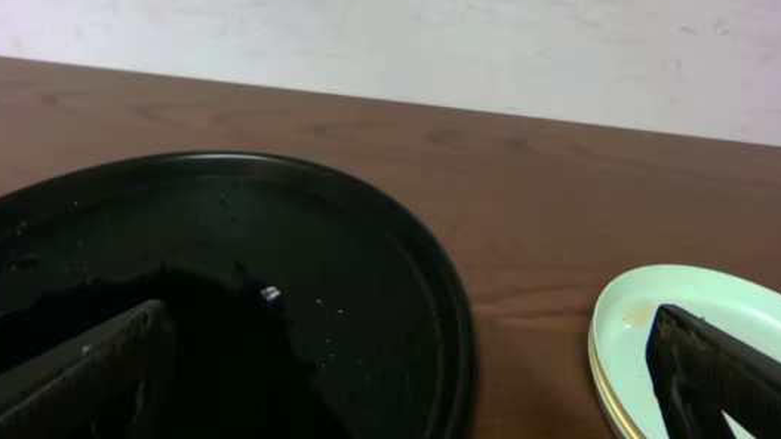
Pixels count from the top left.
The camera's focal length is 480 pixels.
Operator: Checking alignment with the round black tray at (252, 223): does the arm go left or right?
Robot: Left!
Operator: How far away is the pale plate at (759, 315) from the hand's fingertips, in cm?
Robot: Roughly 34.0 cm.
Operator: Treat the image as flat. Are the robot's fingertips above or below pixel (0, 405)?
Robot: Above.
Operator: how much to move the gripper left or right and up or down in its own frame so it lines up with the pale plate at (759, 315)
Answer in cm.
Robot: Right 24.1 cm, down 15.4 cm.
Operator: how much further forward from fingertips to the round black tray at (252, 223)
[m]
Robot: 0.257 m.
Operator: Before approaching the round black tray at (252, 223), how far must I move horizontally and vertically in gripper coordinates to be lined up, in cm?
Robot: Left 12.2 cm, down 12.6 cm.
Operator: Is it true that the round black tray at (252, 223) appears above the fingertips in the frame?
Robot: Yes.
